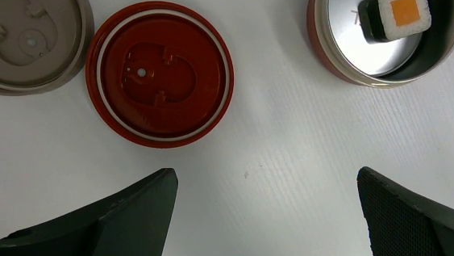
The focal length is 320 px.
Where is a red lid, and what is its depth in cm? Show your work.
Pixel: (160, 81)
Endpoints: (86, 74), (233, 74)
Size in the image = 233 − 86 = 147 px
Actual size ≈ 11.8 cm
Depth = focal length × actual size / size in the image = 320 × 11.8 / 147 = 25.7 cm
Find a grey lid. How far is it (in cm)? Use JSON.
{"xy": [47, 30], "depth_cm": 25.0}
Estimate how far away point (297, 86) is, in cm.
28.3
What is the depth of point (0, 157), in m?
0.265
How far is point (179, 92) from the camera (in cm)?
27.0
